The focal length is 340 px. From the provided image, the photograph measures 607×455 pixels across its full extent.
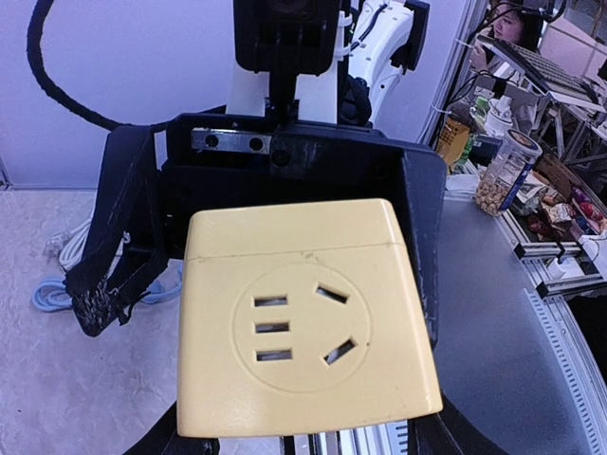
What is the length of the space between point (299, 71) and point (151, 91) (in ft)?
1.85

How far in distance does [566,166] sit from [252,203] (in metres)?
3.82

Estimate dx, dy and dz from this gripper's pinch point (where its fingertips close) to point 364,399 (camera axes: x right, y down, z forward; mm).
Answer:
(11, -16, -33)

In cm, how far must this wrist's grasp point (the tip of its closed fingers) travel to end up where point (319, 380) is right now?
3.6

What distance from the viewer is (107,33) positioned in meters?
0.46

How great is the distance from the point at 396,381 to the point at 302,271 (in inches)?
1.30

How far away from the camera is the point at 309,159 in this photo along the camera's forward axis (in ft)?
0.42

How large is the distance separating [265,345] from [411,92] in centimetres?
66.8

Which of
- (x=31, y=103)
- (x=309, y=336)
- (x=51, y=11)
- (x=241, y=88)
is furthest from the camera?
(x=31, y=103)

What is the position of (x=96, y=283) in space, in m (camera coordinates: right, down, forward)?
(-0.060, 0.016, 0.083)

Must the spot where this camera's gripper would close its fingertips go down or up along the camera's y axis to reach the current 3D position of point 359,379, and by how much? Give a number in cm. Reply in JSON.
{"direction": "up", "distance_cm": 1.9}

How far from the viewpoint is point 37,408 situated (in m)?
0.29

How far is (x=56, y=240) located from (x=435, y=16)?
0.79 m

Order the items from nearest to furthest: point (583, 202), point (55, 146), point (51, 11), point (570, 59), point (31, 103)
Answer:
point (51, 11) → point (31, 103) → point (55, 146) → point (583, 202) → point (570, 59)

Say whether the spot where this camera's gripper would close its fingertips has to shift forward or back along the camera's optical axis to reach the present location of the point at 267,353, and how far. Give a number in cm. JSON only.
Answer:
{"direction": "back", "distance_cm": 2.6}

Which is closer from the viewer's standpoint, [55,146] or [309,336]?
[309,336]

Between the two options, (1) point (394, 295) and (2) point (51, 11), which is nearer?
(1) point (394, 295)

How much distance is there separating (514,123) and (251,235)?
59.23 inches

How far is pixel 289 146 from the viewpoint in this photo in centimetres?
12.6

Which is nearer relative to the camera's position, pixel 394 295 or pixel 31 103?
pixel 394 295

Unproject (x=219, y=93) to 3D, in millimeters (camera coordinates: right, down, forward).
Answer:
(-157, -249, 573)

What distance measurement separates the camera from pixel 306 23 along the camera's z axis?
0.10 meters

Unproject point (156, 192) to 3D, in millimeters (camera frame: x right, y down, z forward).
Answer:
(-58, -14, 123)

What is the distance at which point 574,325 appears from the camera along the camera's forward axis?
0.54 metres

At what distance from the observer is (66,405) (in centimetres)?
31.1

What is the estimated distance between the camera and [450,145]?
0.77 metres

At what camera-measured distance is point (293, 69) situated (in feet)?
0.36
